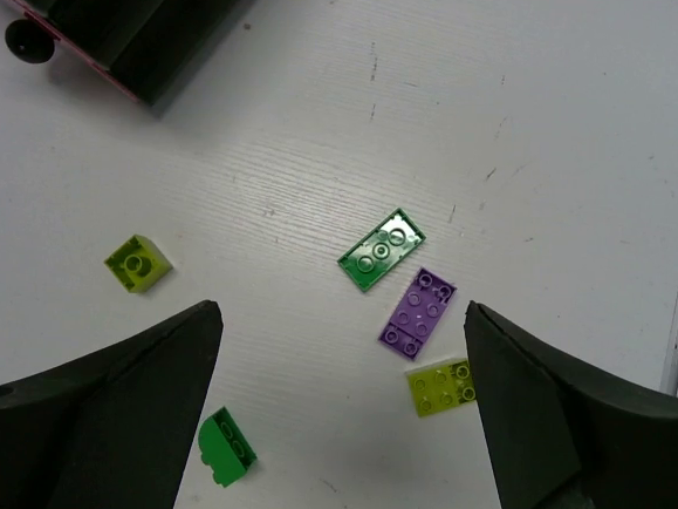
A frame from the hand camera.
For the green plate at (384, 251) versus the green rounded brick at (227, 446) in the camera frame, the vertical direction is up.
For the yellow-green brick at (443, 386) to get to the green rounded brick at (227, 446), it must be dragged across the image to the left.
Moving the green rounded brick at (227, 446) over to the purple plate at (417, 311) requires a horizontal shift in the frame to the right.
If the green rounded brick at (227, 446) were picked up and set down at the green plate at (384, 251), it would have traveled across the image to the right.
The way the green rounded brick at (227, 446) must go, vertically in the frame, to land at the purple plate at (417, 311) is up.
